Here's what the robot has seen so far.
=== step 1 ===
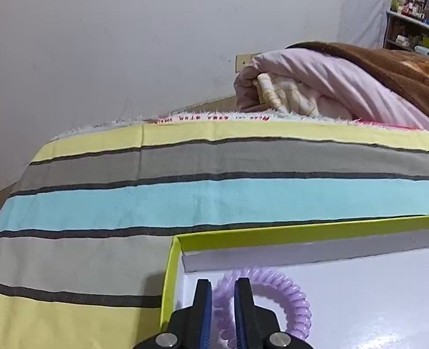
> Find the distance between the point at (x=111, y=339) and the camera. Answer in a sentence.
The point at (x=111, y=339) appears at a camera distance of 4.7 in.
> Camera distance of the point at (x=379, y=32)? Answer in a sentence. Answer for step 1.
The photo places the point at (x=379, y=32) at a depth of 64.9 in.
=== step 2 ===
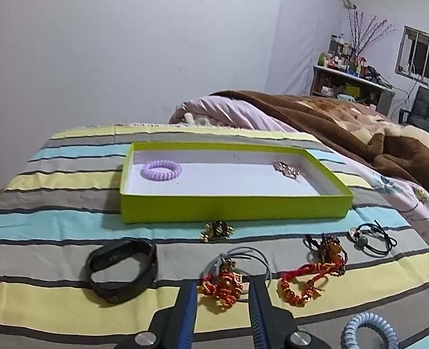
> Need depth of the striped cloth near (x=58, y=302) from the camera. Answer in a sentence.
From where the picture was taken, the striped cloth near (x=58, y=302) is about 6.7 in away.
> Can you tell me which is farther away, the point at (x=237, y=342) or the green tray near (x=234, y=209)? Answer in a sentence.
Depth comparison of the point at (x=237, y=342) and the green tray near (x=234, y=209): the farther is the green tray near (x=234, y=209).
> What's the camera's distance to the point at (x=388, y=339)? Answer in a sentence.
The distance from the camera to the point at (x=388, y=339) is 6.2 in.
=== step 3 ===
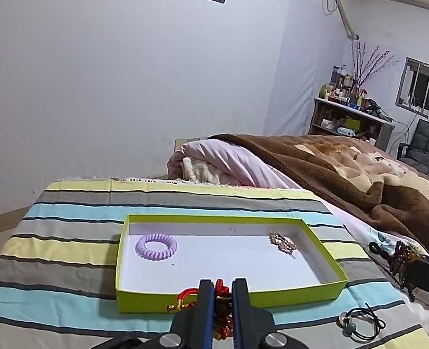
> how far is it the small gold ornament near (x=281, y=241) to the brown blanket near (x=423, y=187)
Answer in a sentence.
The Euclidean distance from the small gold ornament near (x=281, y=241) to the brown blanket near (x=423, y=187) measures 23.5 in.
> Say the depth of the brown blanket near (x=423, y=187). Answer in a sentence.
The depth of the brown blanket near (x=423, y=187) is 25.7 in.
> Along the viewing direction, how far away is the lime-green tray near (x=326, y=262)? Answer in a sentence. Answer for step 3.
The lime-green tray near (x=326, y=262) sits 13.6 in from the camera.
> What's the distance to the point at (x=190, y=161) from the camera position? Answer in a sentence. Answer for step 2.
The range from the camera to the point at (x=190, y=161) is 16.0 in.
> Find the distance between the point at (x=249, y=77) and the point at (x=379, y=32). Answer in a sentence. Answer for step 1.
The Euclidean distance from the point at (x=249, y=77) to the point at (x=379, y=32) measures 74.0 in.
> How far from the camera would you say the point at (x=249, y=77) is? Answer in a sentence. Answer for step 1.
Relative to the camera, the point at (x=249, y=77) sits at a depth of 23.2 in.
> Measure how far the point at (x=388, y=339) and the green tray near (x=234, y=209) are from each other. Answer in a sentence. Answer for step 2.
As the crow flies, the point at (x=388, y=339) to the green tray near (x=234, y=209) is 7.8 in.
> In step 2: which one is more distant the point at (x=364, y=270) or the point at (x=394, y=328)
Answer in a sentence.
Comparing the point at (x=394, y=328) and the point at (x=364, y=270), the more distant object is the point at (x=364, y=270).
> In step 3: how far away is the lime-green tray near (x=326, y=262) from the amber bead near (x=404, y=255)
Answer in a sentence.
The segment joining the amber bead near (x=404, y=255) and the lime-green tray near (x=326, y=262) has a length of 8.2 in.
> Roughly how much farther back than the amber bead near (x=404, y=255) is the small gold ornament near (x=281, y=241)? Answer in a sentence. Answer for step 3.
The camera's distance to the small gold ornament near (x=281, y=241) is greater than its distance to the amber bead near (x=404, y=255) by 10.2 in.
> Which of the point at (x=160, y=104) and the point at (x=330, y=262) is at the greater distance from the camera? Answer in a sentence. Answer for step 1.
Depth comparison of the point at (x=160, y=104) and the point at (x=330, y=262): the farther is the point at (x=160, y=104).
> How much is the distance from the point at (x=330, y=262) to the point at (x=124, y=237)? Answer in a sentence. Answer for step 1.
Between the point at (x=330, y=262) and the point at (x=124, y=237), the distance is 5.4 in.
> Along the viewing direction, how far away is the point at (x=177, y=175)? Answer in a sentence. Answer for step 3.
The z-distance from the camera to the point at (x=177, y=175) is 35.2 in.
